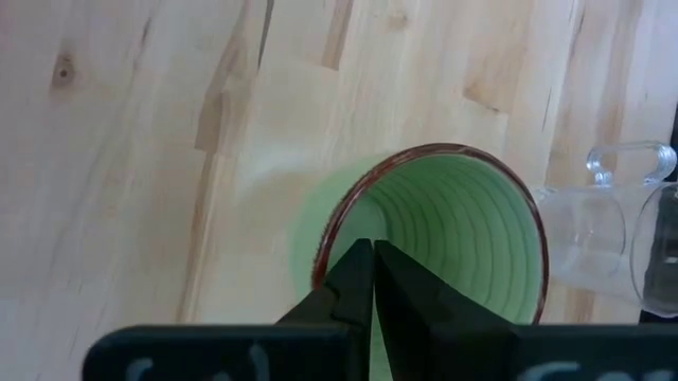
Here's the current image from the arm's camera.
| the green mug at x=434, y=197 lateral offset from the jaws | right: 3 centimeters |
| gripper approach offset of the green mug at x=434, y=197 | 5 centimeters |
